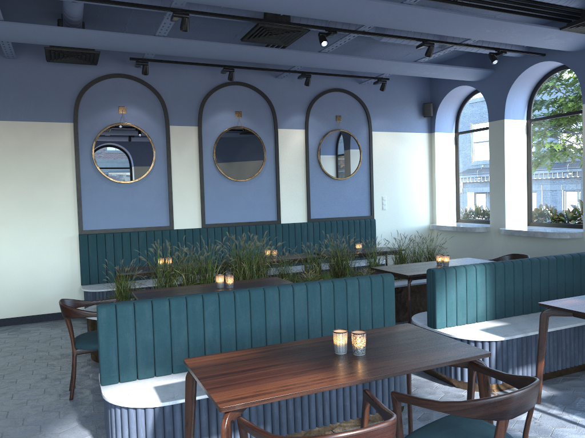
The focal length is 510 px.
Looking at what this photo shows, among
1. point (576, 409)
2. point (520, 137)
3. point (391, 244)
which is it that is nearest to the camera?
point (576, 409)

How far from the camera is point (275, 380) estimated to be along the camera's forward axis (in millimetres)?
2304

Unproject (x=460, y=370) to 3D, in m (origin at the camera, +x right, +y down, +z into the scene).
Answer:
(1.33, 1.21, 4.03)

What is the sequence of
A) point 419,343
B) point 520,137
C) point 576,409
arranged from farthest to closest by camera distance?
point 520,137 → point 576,409 → point 419,343

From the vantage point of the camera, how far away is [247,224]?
26.1ft

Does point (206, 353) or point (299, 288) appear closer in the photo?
point (206, 353)

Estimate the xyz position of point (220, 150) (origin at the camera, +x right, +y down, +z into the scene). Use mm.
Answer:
(-1098, -1045, 7755)

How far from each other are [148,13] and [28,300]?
4058mm

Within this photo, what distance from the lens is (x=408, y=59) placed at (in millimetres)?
8755

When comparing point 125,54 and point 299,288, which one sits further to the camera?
point 125,54

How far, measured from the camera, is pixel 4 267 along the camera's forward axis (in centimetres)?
662

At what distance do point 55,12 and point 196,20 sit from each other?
66.3 inches

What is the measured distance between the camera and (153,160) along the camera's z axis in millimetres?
7333

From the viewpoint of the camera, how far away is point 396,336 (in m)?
2.96

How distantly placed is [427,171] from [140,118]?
5.17 m

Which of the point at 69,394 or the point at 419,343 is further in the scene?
the point at 69,394

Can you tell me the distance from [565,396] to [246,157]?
545 centimetres

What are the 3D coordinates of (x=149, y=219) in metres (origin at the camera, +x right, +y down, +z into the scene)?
(-2.07, 0.01, 7.37)

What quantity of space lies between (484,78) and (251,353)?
7.01m

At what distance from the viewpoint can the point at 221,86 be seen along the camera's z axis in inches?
304

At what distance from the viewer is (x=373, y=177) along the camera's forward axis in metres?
8.88

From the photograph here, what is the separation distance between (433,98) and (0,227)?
24.0 feet

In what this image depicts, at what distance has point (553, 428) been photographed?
11.0ft
